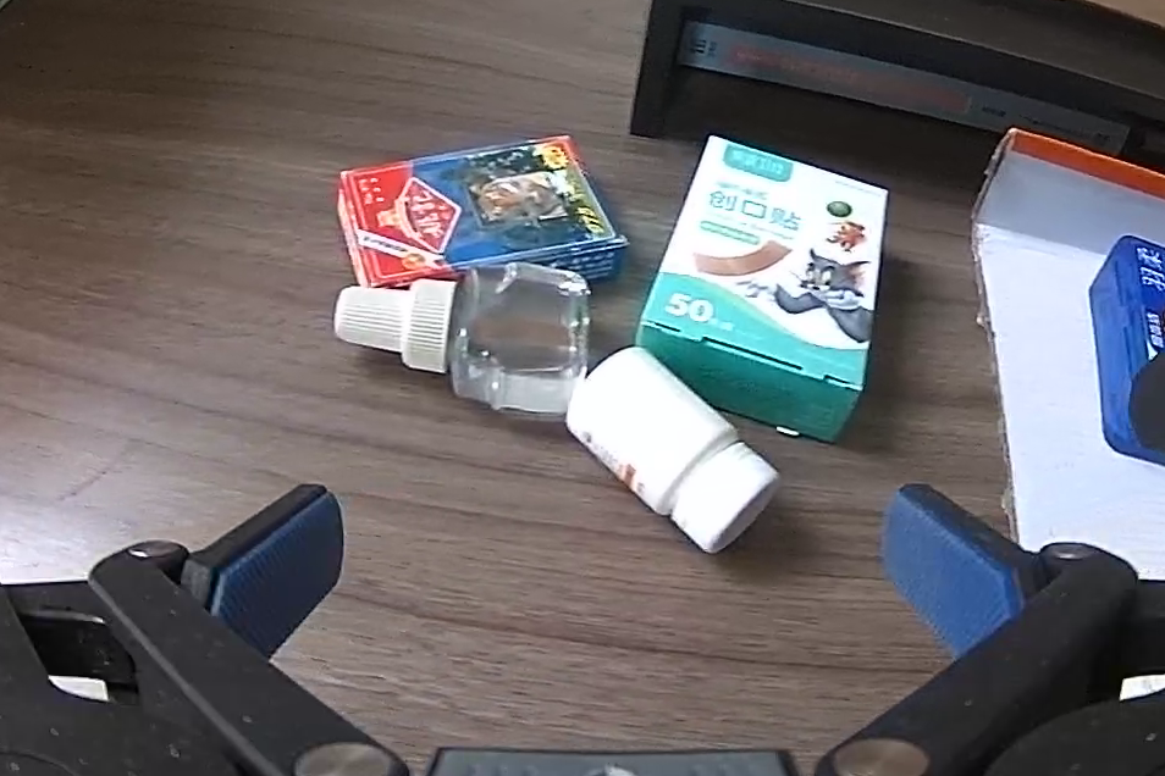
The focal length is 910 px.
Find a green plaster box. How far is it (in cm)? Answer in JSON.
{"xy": [768, 286], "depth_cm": 28.3}
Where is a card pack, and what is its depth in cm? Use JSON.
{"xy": [481, 216], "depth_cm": 30.4}
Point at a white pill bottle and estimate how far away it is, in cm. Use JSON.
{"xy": [677, 444], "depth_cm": 24.0}
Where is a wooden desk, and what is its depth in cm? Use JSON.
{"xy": [9, 309], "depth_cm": 26.8}
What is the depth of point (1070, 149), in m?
0.335
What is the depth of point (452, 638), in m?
0.223
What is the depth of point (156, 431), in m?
0.249
